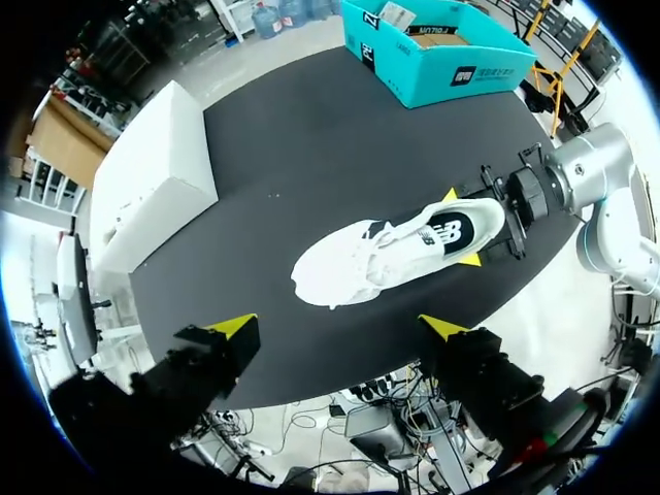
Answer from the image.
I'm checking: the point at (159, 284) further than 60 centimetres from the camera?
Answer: No
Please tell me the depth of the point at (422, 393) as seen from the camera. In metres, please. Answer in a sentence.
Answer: The point at (422, 393) sits 0.821 metres from the camera.
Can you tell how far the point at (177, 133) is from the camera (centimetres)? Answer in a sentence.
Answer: Seen from the camera, the point at (177, 133) lies at a depth of 27.5 centimetres.
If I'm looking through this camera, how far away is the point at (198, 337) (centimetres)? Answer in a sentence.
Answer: The estimated depth of the point at (198, 337) from the camera is 6.2 centimetres.
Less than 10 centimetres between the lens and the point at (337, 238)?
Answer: No
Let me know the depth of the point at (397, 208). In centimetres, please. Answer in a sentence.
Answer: From the lens, the point at (397, 208) is about 33.2 centimetres away.
